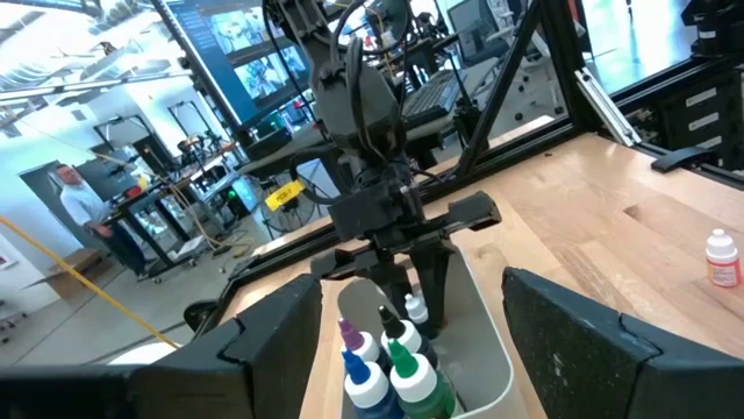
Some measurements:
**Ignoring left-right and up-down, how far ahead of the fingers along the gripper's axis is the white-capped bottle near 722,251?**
Approximately 161 mm

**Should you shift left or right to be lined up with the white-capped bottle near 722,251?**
Right

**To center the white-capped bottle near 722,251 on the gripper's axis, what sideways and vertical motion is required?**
Right: 253 mm / down: 69 mm

